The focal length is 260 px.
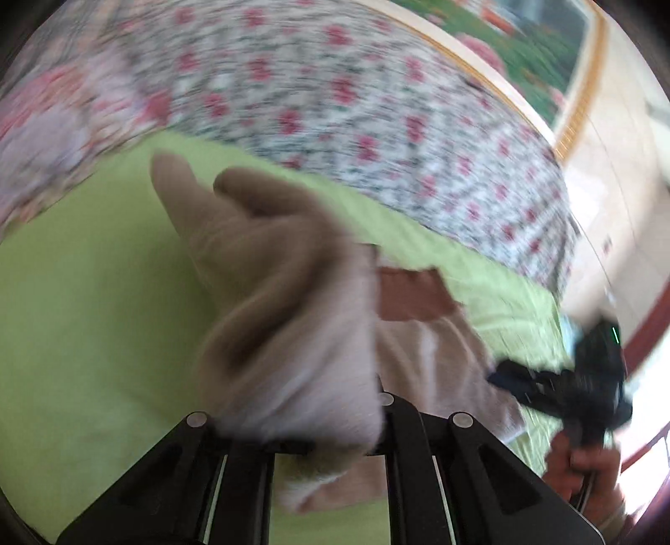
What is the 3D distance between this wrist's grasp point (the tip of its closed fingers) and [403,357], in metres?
0.174

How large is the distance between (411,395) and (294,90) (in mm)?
458

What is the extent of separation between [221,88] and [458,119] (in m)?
0.438

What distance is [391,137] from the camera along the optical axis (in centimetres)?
39.7

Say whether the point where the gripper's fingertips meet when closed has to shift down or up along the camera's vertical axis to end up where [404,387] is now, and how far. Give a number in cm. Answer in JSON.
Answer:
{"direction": "down", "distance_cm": 7.3}

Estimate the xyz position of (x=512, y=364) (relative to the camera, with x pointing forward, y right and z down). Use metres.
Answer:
(0.191, 0.173, 0.078)

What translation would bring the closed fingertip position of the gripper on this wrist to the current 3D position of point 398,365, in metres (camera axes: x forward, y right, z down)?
(0.131, 0.074, 0.054)

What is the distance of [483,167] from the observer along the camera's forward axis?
1.478ft

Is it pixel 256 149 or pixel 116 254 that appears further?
pixel 256 149

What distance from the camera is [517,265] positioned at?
60.5 cm

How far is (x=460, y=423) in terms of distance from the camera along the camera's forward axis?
65 millimetres

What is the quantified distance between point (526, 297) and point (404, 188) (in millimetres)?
477

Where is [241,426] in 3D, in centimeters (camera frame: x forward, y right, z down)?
(6.8, -2.7, 4.5)

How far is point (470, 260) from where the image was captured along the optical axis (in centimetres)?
51.5

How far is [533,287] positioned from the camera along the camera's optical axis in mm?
617

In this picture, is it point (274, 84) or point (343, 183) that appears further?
point (343, 183)

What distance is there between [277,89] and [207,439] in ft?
1.496

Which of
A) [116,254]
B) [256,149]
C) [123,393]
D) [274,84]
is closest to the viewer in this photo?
[123,393]

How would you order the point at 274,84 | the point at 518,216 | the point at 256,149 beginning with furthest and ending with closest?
the point at 518,216 > the point at 256,149 > the point at 274,84

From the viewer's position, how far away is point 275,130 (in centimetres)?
37.6

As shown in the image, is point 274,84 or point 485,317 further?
point 485,317

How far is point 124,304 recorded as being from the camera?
18.5 centimetres

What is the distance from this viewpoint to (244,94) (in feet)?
1.102

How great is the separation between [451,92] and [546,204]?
0.444m

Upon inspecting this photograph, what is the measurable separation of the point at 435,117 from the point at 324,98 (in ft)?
0.665

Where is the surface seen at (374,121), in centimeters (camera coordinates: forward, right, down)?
(37.4, 7.5, -27.3)

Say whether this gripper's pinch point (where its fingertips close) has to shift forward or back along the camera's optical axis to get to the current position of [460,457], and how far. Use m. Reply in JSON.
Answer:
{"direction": "back", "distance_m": 0.078}
